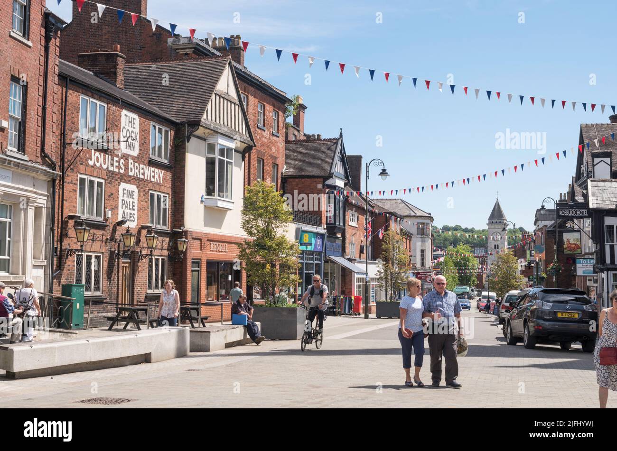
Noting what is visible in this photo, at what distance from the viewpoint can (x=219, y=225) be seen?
30.4m

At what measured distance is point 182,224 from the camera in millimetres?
27688

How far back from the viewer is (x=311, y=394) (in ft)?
34.0

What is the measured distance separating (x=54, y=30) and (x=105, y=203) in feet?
18.2

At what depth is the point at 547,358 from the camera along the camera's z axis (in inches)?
699

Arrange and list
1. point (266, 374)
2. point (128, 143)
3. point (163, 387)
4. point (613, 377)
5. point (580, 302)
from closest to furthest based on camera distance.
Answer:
1. point (613, 377)
2. point (163, 387)
3. point (266, 374)
4. point (580, 302)
5. point (128, 143)

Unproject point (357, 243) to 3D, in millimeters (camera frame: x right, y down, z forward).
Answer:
(3657, 1343, 53344)

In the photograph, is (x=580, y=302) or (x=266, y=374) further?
(x=580, y=302)

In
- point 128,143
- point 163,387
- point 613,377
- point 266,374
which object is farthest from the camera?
point 128,143

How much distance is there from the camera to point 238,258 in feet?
91.1

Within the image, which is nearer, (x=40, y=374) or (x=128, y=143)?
(x=40, y=374)

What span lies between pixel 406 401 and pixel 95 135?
16.5 metres

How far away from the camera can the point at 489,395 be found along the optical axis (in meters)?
10.7

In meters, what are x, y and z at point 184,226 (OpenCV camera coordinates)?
(-4.80, 0.06, 27.73)

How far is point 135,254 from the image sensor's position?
24828 millimetres

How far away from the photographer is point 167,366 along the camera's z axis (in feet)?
48.0

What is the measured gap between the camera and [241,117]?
32.2 metres

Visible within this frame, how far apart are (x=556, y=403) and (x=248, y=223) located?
1741 centimetres

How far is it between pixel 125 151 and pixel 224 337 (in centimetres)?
900

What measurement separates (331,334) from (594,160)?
91.4 ft

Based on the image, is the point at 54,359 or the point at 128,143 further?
the point at 128,143

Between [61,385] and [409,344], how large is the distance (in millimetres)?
5705

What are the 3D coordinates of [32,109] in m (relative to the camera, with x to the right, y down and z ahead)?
(-7.75, -3.25, 20.09)
